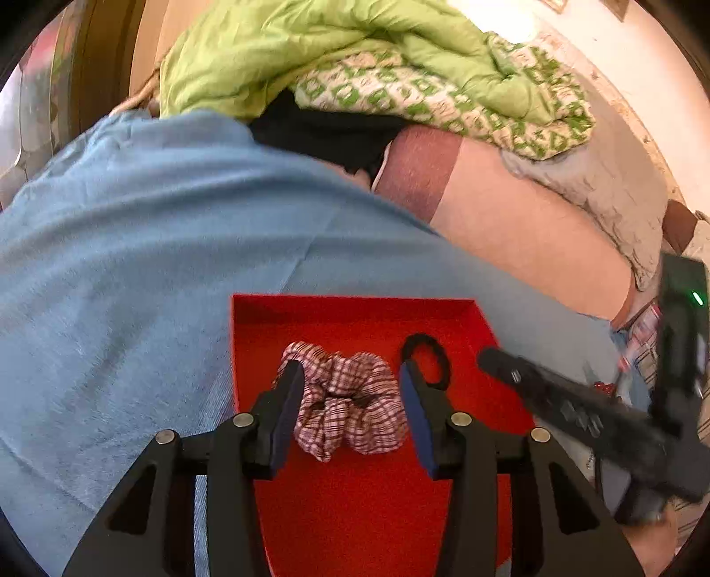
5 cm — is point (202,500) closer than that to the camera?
no
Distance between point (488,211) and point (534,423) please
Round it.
0.35 m
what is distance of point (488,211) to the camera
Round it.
0.41 m
